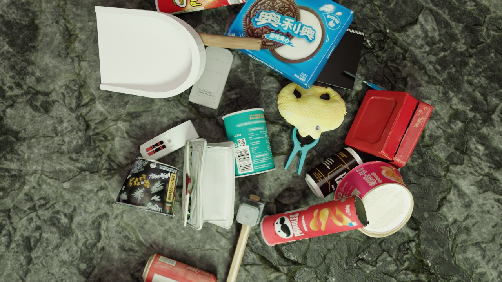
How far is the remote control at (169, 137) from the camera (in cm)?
87.5
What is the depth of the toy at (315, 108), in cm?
86.3
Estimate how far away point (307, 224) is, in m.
0.757
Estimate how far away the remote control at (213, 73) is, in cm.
89.0
